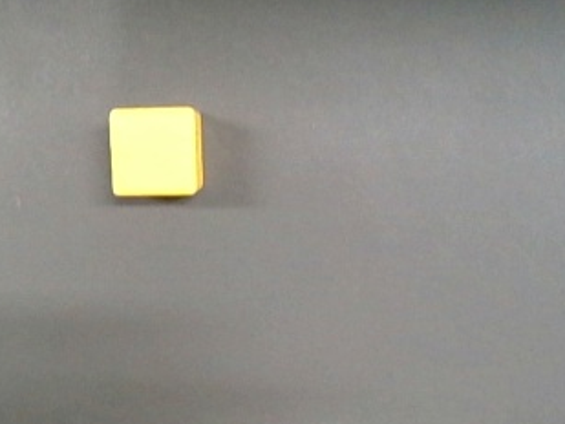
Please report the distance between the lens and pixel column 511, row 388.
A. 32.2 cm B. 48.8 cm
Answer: B
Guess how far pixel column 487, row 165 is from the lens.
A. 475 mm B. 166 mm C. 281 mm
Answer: A
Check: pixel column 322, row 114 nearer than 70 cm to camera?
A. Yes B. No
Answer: A
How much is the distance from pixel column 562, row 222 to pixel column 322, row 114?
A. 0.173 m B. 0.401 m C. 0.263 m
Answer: A
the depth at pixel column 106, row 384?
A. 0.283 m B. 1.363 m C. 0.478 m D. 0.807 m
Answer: C
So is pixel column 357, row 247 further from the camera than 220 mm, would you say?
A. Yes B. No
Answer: A
